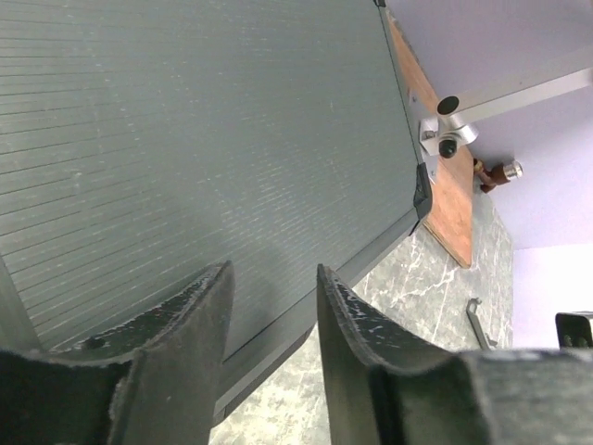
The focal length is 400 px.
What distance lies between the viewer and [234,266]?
15.4 cm

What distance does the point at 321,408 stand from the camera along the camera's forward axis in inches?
13.47

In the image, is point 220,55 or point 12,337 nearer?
point 12,337

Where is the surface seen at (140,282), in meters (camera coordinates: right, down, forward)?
(-0.048, 0.019, 0.122)

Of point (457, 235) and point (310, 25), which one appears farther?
point (457, 235)

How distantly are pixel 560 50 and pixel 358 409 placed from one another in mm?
686

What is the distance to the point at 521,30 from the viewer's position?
56.5cm

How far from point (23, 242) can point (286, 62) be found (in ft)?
0.473

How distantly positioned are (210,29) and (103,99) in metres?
0.061

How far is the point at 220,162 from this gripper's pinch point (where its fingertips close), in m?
0.047

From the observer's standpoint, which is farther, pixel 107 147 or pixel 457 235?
pixel 457 235

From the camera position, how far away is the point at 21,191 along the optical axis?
0.330ft

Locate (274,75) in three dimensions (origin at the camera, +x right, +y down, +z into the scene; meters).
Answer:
(-0.010, -0.069, 0.188)

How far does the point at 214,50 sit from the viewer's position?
16.1 centimetres

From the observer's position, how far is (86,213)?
0.113 m

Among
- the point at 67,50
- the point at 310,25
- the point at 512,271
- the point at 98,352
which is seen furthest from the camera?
the point at 512,271

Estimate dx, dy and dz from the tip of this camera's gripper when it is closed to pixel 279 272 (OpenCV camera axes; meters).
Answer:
(0.002, 0.003, 0.025)

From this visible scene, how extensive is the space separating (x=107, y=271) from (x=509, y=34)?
25.49 inches

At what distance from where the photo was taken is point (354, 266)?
0.221 m

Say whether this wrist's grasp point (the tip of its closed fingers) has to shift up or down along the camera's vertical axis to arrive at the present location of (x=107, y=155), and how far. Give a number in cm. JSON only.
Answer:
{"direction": "up", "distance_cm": 3.9}

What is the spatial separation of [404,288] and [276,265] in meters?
0.357

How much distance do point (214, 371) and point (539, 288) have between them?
98.9 cm

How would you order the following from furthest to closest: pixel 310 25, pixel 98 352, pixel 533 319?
pixel 533 319 > pixel 310 25 > pixel 98 352

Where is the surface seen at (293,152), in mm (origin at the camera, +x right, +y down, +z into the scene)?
(-2, -33, 192)

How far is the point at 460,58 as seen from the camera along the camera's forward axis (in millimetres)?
624

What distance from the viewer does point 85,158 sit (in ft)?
0.377

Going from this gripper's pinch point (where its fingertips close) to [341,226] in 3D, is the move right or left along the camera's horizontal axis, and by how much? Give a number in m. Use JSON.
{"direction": "right", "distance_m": 0.033}
